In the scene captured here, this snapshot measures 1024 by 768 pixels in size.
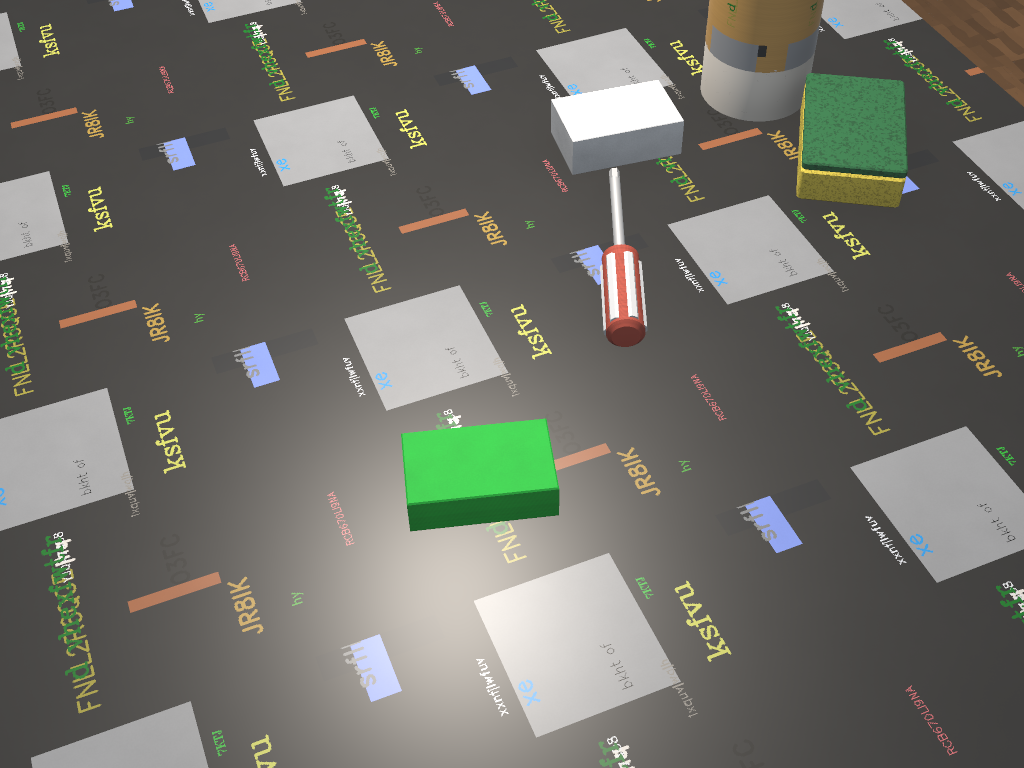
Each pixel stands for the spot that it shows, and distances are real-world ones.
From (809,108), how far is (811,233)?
0.315 ft

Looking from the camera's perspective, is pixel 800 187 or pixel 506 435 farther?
pixel 800 187

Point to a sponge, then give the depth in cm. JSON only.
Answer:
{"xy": [852, 140], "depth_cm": 84.5}

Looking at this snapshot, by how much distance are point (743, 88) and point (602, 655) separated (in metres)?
0.442

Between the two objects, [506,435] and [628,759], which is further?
[506,435]

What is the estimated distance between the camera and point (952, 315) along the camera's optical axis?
778 mm

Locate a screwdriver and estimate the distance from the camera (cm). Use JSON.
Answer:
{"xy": [622, 281], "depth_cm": 76.9}

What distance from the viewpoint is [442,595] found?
652 mm

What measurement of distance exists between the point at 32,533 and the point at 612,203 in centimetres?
39.9

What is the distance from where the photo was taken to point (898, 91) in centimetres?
88.0

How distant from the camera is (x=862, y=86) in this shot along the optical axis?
34.83 inches

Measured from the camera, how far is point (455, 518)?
2.213ft

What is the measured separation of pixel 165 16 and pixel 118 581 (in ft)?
1.741

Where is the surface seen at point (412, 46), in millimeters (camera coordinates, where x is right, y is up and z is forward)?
(-75, 254, 983)

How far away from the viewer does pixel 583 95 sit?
888 mm

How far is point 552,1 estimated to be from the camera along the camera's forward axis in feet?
3.351

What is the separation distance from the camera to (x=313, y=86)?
0.950m

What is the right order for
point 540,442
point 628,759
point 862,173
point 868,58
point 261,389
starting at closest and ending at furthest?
point 628,759 → point 540,442 → point 261,389 → point 862,173 → point 868,58

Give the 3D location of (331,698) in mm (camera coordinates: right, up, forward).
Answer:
(-85, -148, 614)
